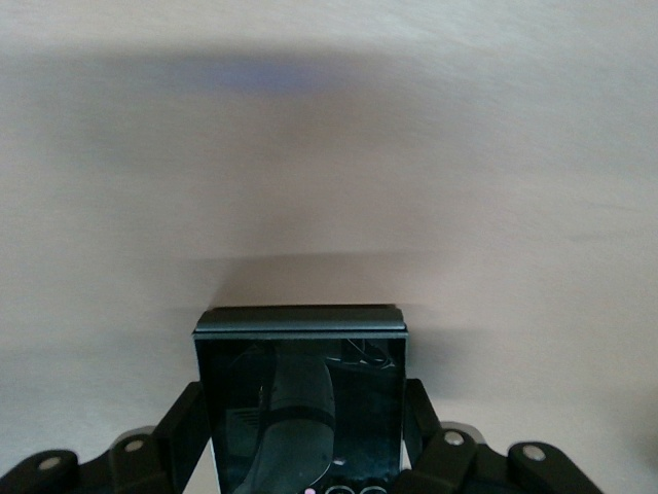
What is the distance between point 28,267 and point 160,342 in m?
0.051

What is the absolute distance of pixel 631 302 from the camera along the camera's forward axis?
0.463 ft

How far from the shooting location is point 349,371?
131 mm

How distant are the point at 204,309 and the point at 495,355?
0.110 m

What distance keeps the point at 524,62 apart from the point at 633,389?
136mm

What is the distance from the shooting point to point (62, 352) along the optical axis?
0.149 m

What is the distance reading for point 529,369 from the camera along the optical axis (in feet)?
0.504

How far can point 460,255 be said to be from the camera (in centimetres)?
13.3

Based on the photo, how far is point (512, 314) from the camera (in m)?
0.143

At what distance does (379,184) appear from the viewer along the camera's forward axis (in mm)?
123

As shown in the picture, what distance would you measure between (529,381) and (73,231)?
0.175m

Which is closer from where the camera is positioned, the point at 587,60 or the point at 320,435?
the point at 587,60

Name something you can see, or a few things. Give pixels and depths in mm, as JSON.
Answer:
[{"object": "glossy black phone", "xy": [300, 391], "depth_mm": 134}]

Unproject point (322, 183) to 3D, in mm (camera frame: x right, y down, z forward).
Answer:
(-3, -20, 123)

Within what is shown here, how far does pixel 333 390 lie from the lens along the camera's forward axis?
133mm

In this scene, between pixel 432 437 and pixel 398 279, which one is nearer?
pixel 432 437

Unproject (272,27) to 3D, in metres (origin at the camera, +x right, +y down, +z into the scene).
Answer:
(-0.016, -0.059, 0.106)

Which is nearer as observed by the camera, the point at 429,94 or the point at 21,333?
the point at 429,94
